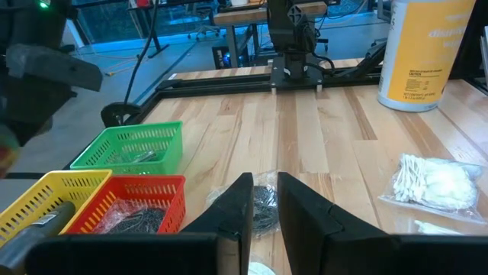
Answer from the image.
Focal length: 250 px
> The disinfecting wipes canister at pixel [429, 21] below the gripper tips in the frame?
no
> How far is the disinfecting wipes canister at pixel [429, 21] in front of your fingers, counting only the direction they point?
~31.1 cm
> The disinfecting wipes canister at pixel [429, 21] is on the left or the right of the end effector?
right
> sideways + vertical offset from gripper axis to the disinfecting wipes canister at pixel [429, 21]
right 26.6 cm / up 9.7 cm
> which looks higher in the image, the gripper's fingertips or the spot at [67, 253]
the gripper's fingertips
